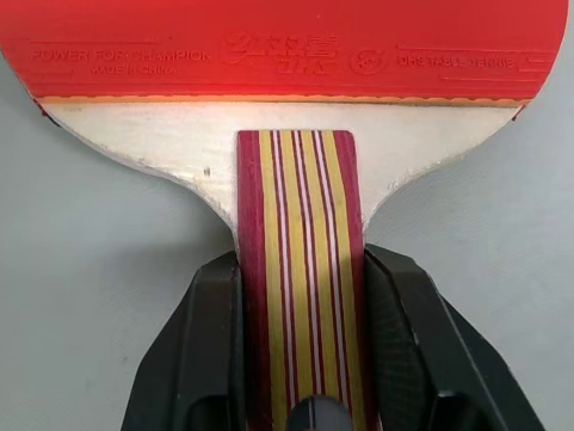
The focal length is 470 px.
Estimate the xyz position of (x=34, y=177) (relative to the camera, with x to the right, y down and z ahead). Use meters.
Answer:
(-0.061, -0.009, 0.109)

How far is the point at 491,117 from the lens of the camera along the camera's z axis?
0.112 metres

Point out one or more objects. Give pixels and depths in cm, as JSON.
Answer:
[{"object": "table tennis paddle", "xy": [271, 19], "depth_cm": 10.3}]

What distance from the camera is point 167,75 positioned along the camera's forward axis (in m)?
0.098

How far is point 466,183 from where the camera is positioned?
12.4cm

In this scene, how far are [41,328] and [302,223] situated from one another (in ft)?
0.217

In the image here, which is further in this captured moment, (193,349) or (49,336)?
(49,336)

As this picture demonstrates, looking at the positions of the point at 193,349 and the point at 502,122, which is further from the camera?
the point at 502,122

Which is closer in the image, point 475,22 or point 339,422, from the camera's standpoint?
point 339,422

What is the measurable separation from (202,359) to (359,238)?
0.131 ft

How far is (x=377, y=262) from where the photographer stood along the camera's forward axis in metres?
0.083

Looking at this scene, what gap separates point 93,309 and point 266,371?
4.9cm

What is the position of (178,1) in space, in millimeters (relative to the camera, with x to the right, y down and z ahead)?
(-23, -46, 100)

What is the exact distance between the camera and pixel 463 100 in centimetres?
11.0

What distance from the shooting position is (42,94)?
96 mm

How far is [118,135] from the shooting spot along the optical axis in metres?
0.097

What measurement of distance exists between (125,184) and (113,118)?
0.020 metres

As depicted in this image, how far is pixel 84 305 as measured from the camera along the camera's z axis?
0.347 feet
